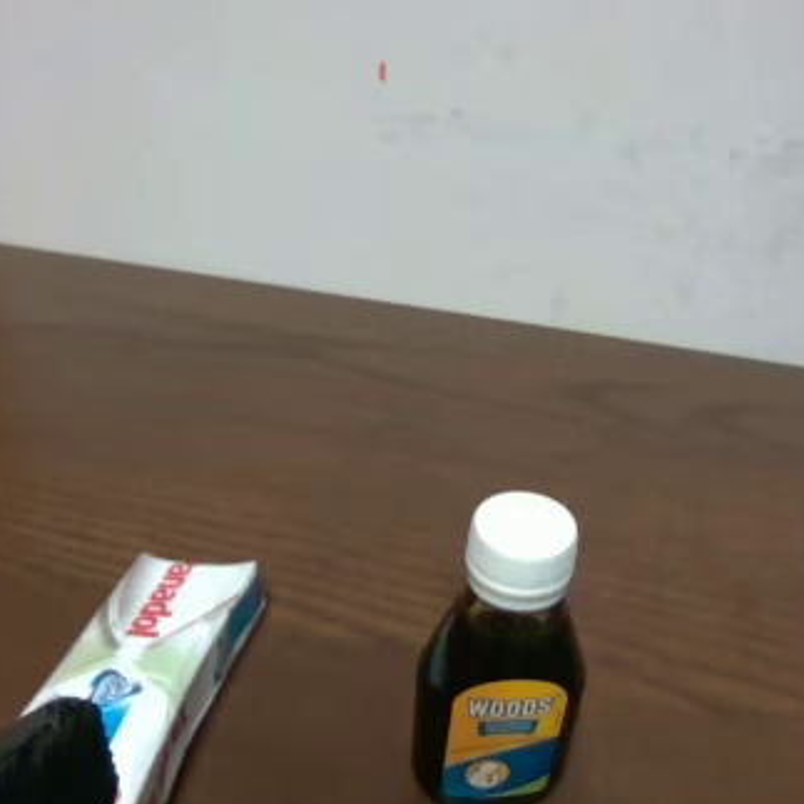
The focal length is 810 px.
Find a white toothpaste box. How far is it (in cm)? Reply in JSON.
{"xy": [153, 655], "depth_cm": 27.3}
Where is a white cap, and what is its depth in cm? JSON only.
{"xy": [523, 523], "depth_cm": 22.1}
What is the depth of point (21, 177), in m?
0.631
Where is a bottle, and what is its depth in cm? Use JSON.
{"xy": [501, 675], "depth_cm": 23.2}
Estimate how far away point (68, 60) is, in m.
0.577
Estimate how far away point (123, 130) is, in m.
0.596
